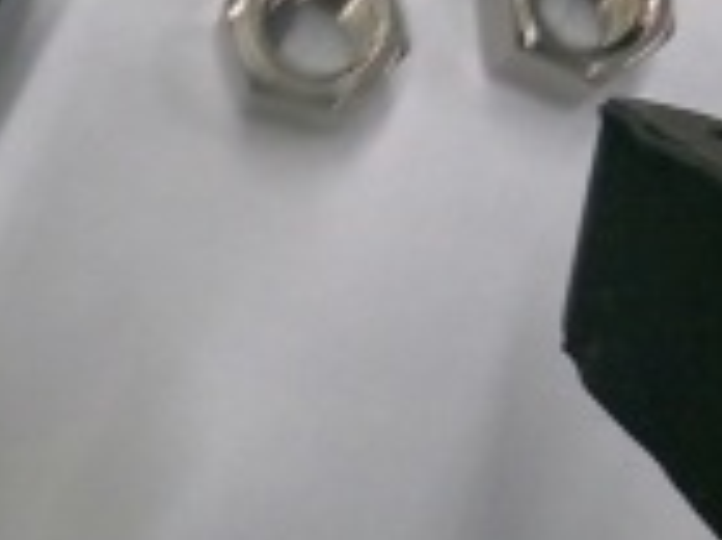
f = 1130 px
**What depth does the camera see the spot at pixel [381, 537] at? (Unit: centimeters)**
14.6 centimeters from the camera.

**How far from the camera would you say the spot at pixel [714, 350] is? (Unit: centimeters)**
Roughly 10.2 centimeters from the viewpoint.

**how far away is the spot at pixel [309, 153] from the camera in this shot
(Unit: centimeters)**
Approximately 15.0 centimeters.

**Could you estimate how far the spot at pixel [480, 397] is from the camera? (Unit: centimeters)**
The camera is 15.2 centimeters from the spot at pixel [480, 397].

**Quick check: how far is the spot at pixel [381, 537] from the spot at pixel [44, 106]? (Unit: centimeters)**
7.0 centimeters

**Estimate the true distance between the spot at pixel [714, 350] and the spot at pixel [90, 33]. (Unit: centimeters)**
Roughly 8.6 centimeters.

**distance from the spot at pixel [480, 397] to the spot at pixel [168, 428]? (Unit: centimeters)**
Straight line: 4.1 centimeters.

